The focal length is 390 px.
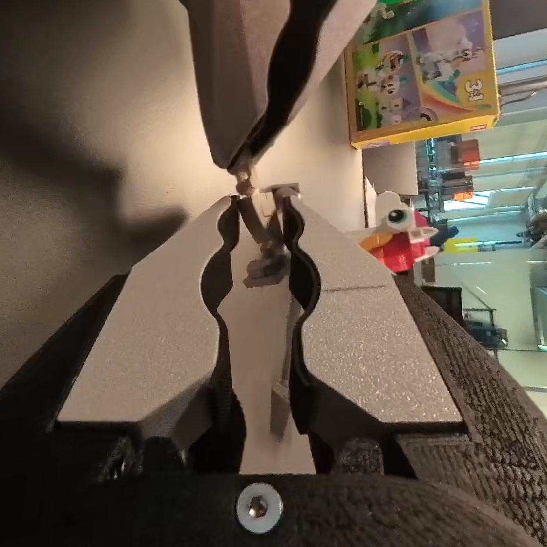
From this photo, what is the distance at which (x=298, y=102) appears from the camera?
115 millimetres

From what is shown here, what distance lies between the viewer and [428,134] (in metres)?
0.414

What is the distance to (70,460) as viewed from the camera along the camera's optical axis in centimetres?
6.1

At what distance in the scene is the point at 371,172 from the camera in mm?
570

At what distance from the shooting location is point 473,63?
0.371 metres

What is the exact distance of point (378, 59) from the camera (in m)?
0.402

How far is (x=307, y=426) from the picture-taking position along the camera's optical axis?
0.080 meters

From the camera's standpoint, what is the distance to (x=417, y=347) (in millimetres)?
80

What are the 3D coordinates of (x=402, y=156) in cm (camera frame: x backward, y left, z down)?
(-58.7, -19.7, -18.1)

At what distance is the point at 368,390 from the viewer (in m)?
0.072
